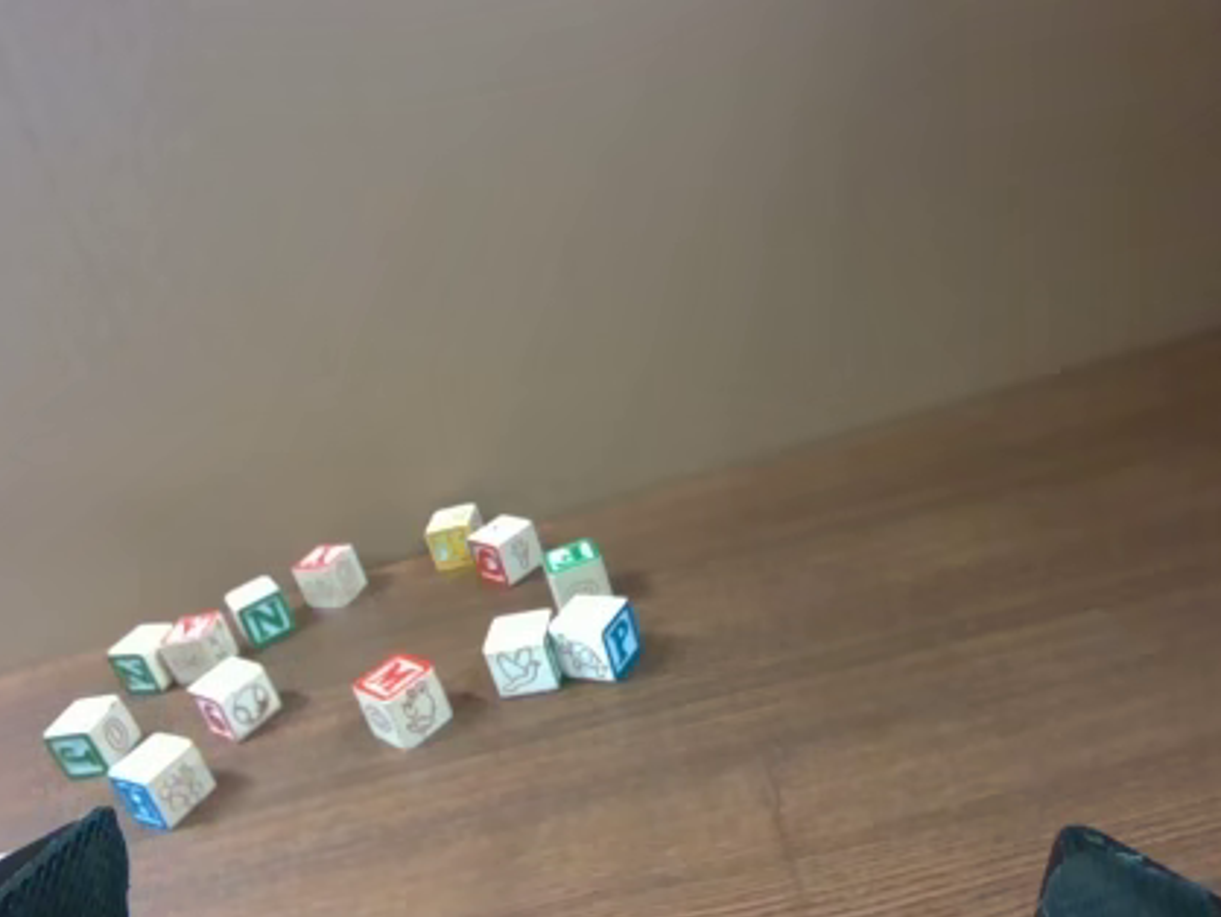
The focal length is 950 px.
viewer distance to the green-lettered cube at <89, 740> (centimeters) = 48.8
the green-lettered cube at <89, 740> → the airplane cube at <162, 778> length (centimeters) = 8.4
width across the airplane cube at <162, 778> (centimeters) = 3.8
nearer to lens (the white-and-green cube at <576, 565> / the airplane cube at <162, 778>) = airplane cube
